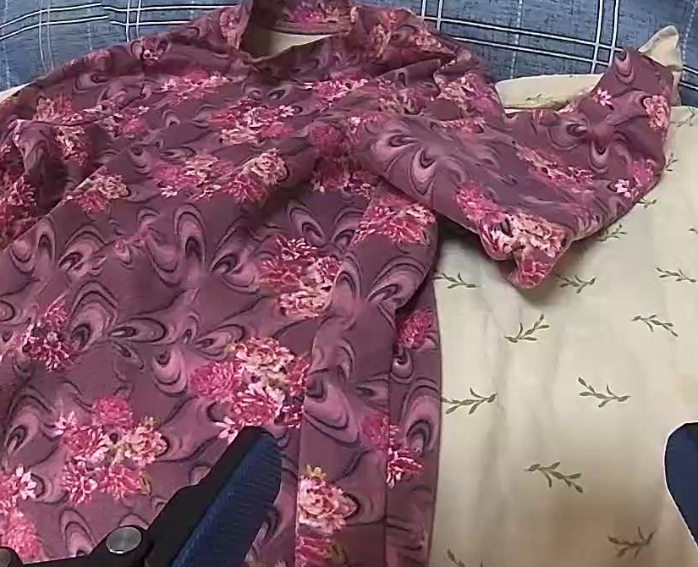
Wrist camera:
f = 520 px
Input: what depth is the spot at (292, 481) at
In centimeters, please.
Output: I'd estimate 23.0 centimeters.
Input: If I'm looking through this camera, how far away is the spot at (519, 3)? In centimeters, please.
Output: Roughly 39.7 centimeters from the viewpoint.
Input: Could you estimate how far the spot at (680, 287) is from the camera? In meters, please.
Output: Close to 0.272 meters.
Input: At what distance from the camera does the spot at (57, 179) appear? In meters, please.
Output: Around 0.389 meters.
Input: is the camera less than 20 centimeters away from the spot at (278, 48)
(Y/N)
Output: N
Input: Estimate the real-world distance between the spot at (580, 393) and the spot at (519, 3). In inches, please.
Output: The distance is about 13.6 inches.
